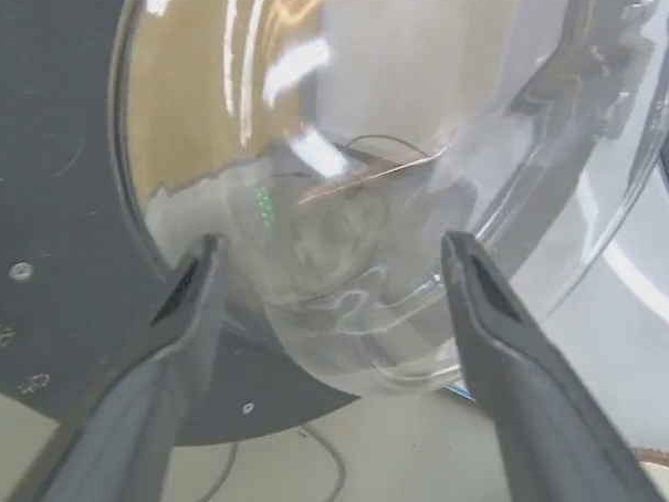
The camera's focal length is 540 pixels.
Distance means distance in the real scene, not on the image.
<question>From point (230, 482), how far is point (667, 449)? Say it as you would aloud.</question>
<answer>forty-nine centimetres</answer>
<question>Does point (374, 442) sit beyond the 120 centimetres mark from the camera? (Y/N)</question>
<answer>N</answer>
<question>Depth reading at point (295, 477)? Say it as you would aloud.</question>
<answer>sixty-five centimetres</answer>
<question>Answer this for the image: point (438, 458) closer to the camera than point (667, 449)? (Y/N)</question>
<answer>N</answer>
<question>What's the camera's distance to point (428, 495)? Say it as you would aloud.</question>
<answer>sixty-three centimetres</answer>
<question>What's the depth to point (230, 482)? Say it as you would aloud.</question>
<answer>sixty-four centimetres</answer>
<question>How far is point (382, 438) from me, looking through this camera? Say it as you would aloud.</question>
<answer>seventy centimetres</answer>
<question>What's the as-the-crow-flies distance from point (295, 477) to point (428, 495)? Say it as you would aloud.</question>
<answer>fifteen centimetres</answer>
